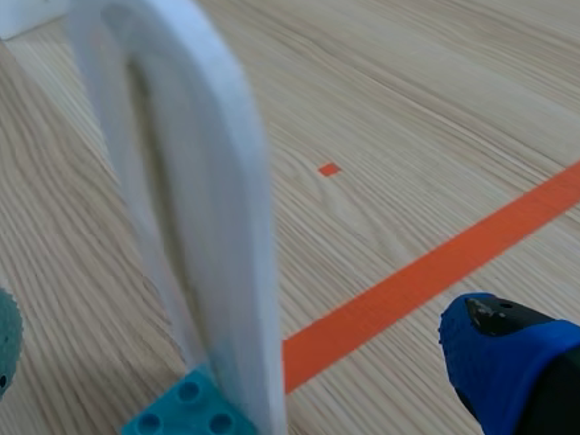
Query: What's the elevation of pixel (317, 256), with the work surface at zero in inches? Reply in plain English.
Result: Relative to the work surface, the height of pixel (317, 256) is 0.0 inches.
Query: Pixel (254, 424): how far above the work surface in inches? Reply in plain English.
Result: Relative to the work surface, the height of pixel (254, 424) is 0.7 inches.
